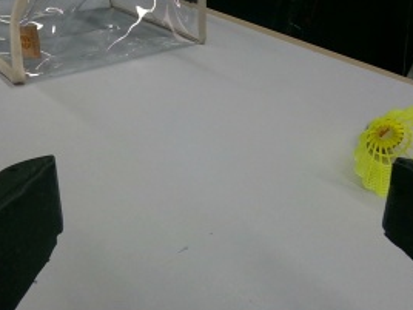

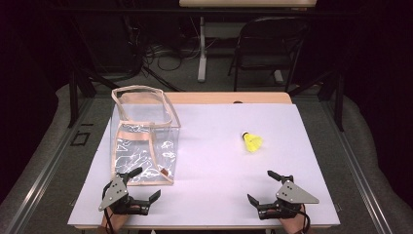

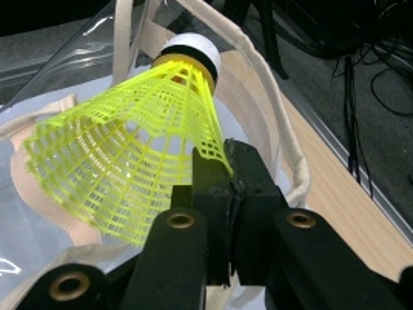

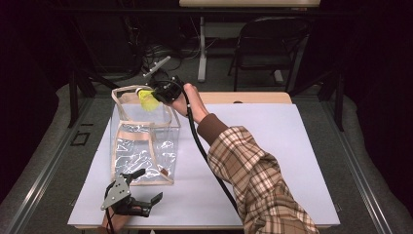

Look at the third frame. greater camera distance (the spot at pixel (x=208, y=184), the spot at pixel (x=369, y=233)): the spot at pixel (x=369, y=233)
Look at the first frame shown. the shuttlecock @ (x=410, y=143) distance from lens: 25 cm
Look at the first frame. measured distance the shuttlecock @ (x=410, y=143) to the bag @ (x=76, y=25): 42 cm
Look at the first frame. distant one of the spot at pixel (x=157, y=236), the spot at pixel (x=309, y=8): the spot at pixel (x=309, y=8)
